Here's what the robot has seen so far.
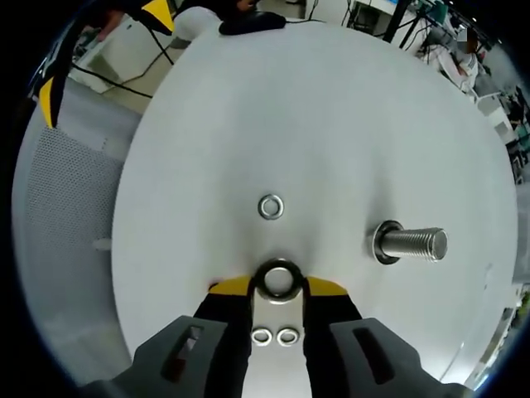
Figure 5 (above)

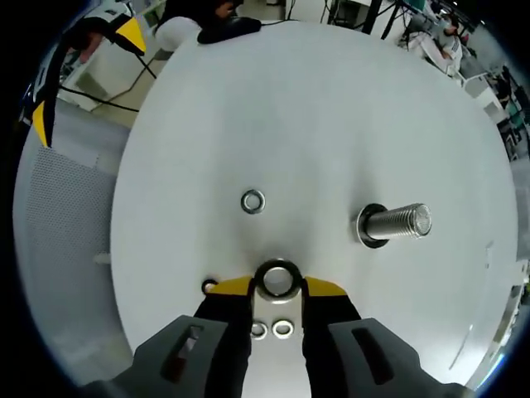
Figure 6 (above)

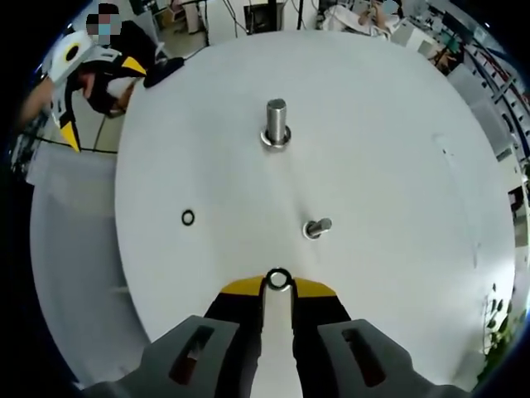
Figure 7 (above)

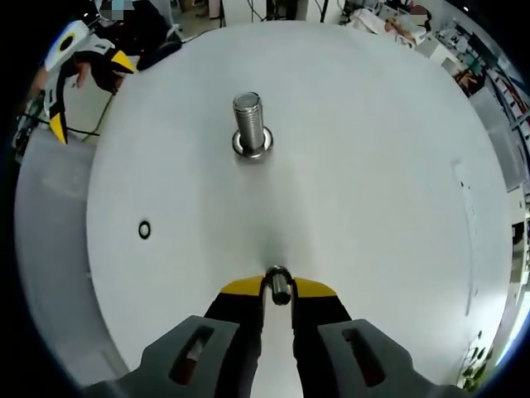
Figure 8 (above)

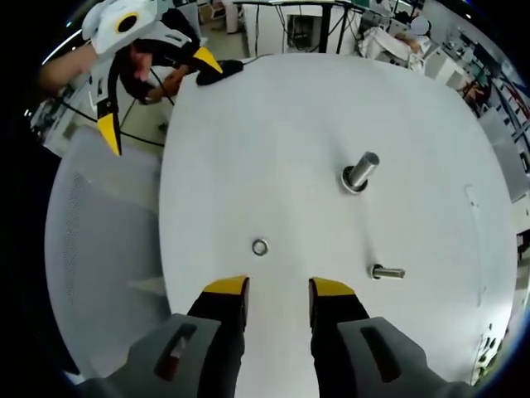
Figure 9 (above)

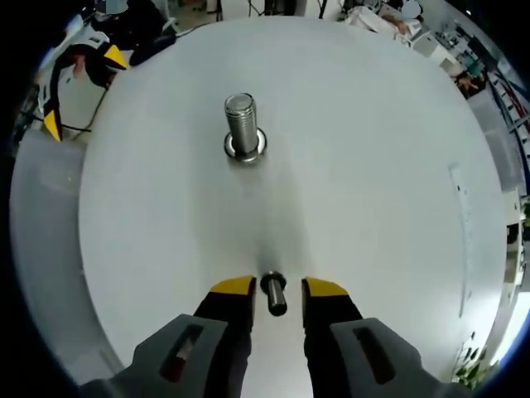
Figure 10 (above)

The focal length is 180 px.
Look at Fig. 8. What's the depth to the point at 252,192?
about 15.4cm
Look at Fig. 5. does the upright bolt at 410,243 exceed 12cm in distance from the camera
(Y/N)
N
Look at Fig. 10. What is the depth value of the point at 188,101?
about 16.8cm
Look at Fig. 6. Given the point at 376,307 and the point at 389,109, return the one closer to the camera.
the point at 376,307
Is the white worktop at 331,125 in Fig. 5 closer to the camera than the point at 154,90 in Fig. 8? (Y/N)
Y
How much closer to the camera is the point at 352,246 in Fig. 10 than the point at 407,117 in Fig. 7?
7.7cm
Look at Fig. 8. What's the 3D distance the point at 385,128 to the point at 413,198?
about 9.2cm
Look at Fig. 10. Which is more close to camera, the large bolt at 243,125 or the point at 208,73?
the large bolt at 243,125
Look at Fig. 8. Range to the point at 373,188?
about 15.5cm
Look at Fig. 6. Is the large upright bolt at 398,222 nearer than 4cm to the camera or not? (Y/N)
N
